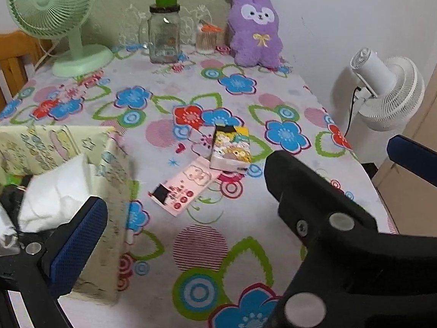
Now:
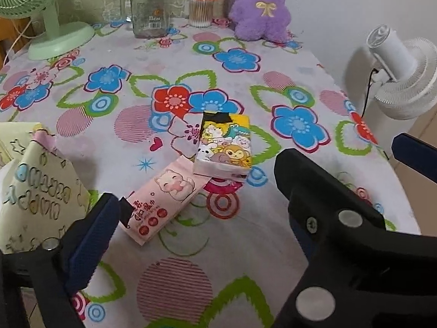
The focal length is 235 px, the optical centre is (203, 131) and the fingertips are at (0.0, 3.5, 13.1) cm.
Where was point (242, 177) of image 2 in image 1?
[244, 170]
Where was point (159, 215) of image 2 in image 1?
[188, 195]
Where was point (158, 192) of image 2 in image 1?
[186, 180]
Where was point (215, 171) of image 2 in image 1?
[226, 165]
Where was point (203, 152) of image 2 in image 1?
[217, 152]
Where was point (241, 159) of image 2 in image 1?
[243, 157]
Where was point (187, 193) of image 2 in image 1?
[206, 181]
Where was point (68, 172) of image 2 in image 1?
[126, 163]
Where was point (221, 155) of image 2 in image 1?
[230, 154]
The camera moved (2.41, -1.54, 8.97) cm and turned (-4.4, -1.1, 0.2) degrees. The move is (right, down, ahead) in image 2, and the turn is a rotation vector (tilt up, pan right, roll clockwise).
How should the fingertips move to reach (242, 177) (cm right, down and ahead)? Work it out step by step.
Match in image 1: (244, 170)
Lens distortion: small
Without the rotation = (244, 170) rotated by (4.4, 1.1, -0.2) degrees = (248, 152)
Parallax in y = 152 − 177 = -25 px
Pixels from centre = 152 − 131 = 21 px
Depth = (focal length × move down − pixels from centre × move ahead) / parallax = (235 × (-1.54) − 21 × 8.97) / (-25) = (-361.9 − 188.37) / (-25) = -550.27 / (-25) = 22.0 cm
Right of the camera ≈ 3.8 cm
Down from the camera ≈ 4.4 cm
From the fingertips = (right, down, depth) − fingertips = (3.8, 4.4, 22.0) − (0.0, 3.5, 13.1) = (3.8, 0.9, 8.9) cm
Would the fingertips close on that exact spot? no
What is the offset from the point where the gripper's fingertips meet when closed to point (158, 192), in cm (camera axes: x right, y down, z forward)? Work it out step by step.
Match in image 1: (186, 180)
Lens distortion: small
Without the rotation = (186, 180) rotated by (4.4, 1.1, -0.2) degrees = (191, 161)
Parallax in x = 191 − 158 = 33 px
Pixels from centre = 191 − 203 = -12 px
Depth = (focal length × move right − pixels from centre × move ahead) / parallax = (235 × 2.41 − (-12) × 8.97) / 33 = (566.35 − (-107.64)) / 33 = 673.99 / 33 = 20.4 cm
Right of the camera = (x − centre x) × depth / focal length = (158 − 203) × 20.4 / 235 = -3.9 cm
Down from the camera = (y − centre y) × depth / focal length = (192 − 131) × 20.4 / 235 = 5.3 cm
From the fingertips = (right, down, depth) − fingertips = (-3.9, 5.3, 20.4) − (0.0, 3.5, 13.1) = (-3.9, 1.8, 7.3) cm
Would the fingertips close on that exact spot? no
